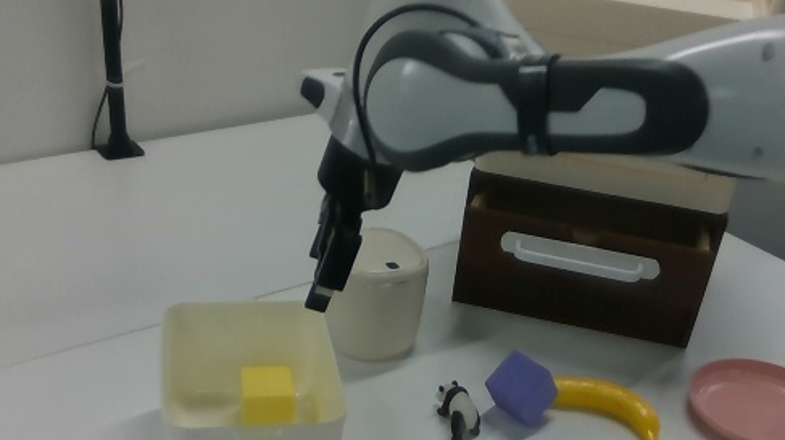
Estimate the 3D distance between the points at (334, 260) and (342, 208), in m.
0.05
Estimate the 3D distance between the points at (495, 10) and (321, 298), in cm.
31.3
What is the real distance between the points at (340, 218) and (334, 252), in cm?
3.6
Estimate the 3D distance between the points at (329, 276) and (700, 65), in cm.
39.9
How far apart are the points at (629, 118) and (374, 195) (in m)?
0.31
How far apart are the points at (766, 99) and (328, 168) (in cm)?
40.4
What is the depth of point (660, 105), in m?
0.64
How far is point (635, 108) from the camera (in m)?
0.65
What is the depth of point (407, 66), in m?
0.71
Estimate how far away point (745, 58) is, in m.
0.63
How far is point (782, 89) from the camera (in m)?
0.62
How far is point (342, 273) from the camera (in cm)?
90.9
